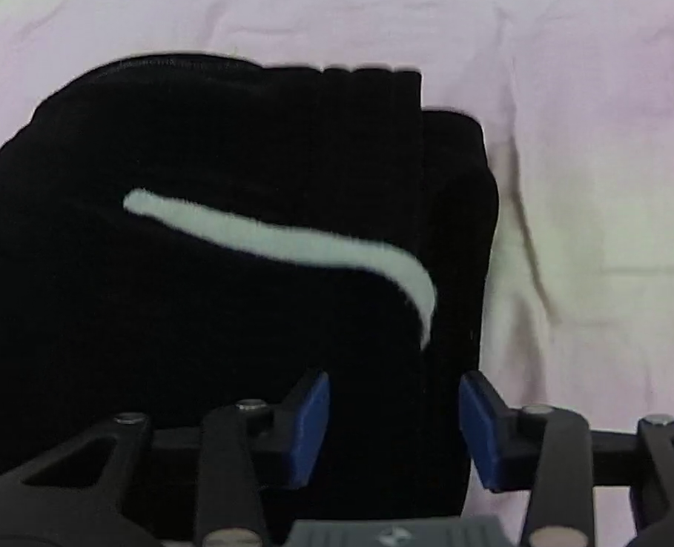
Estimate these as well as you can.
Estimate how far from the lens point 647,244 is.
About 254 mm
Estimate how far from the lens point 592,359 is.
About 238 mm
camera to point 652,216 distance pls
About 260 mm
